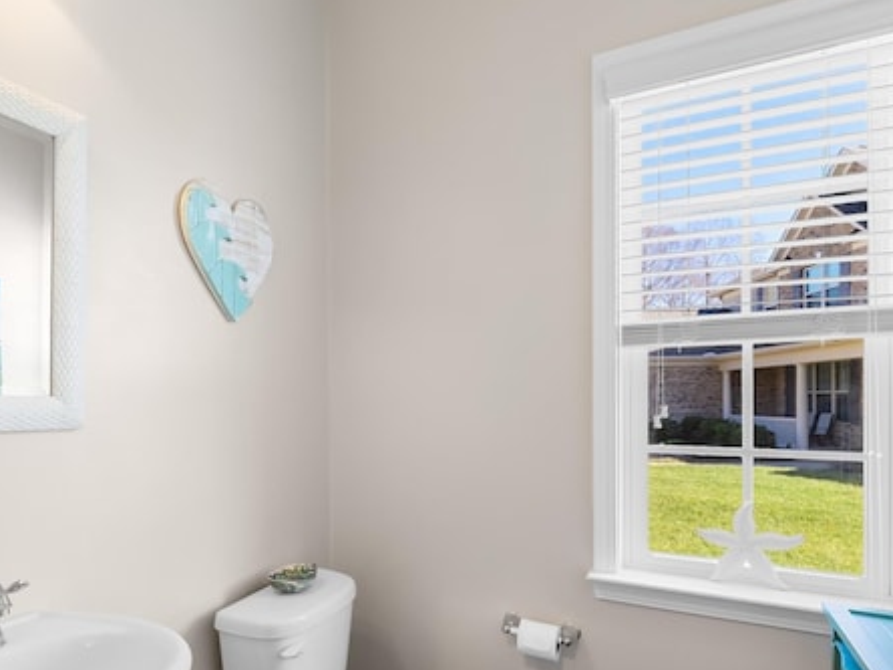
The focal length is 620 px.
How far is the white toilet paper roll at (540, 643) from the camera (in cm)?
168.3
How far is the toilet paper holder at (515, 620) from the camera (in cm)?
168.2
